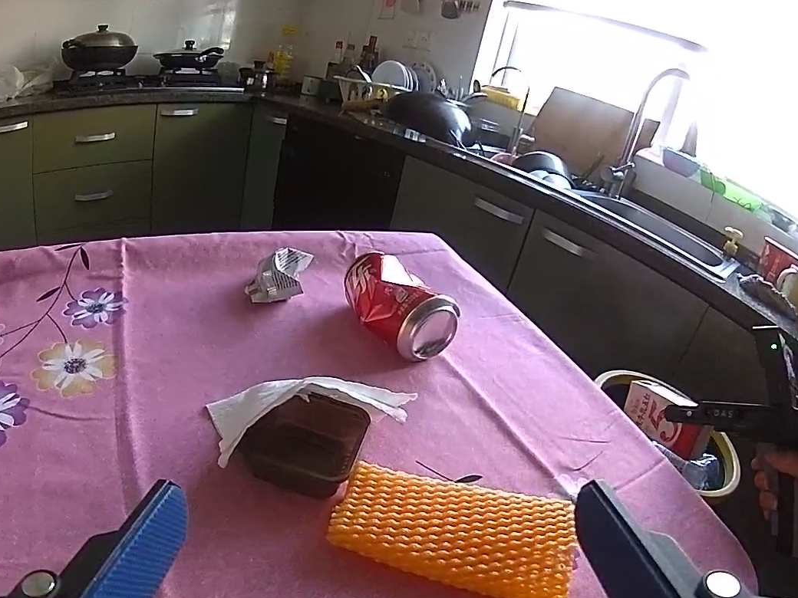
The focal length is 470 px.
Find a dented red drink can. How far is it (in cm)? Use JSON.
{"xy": [403, 307], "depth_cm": 38.2}
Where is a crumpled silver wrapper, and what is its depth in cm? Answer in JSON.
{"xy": [275, 273], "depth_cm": 42.3}
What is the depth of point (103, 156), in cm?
135.2
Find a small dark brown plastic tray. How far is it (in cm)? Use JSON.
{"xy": [306, 445], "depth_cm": 28.2}
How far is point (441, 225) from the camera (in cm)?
111.1
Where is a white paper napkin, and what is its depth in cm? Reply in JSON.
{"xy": [262, 405], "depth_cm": 25.1}
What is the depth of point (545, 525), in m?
0.246
